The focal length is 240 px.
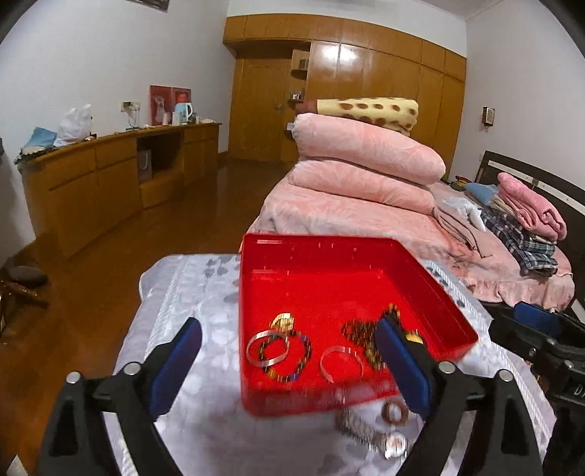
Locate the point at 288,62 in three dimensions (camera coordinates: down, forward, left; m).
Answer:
(-2.746, 2.961, 0.054)

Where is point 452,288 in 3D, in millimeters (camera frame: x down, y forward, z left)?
(90, 371, -306)

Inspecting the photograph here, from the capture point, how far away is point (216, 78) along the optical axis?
275.5 cm

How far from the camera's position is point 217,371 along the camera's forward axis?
0.653 feet

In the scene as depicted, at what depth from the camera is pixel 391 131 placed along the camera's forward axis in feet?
2.755

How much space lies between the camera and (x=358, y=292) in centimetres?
34.4

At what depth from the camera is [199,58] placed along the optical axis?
2215mm

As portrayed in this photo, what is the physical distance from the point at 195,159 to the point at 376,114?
1.887 metres

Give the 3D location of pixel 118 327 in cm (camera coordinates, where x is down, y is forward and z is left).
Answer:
(34.8, 71.3, 70.5)

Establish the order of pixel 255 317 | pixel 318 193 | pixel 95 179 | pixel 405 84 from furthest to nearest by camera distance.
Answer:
pixel 405 84
pixel 95 179
pixel 318 193
pixel 255 317

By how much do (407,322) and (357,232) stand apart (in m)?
0.475

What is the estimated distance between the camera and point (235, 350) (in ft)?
0.742

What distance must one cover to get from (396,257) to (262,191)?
6.792ft

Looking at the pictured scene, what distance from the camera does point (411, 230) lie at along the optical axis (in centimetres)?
76.9

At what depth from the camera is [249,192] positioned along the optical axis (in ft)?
7.426

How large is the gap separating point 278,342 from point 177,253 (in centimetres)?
115.4

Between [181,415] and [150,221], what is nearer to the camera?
[181,415]

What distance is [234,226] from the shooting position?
1595 millimetres

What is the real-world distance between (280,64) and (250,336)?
395.9cm

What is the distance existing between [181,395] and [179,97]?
115.20 inches

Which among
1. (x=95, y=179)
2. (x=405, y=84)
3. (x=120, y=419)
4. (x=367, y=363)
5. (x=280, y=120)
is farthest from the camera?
(x=280, y=120)

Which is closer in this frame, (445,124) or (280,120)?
(445,124)
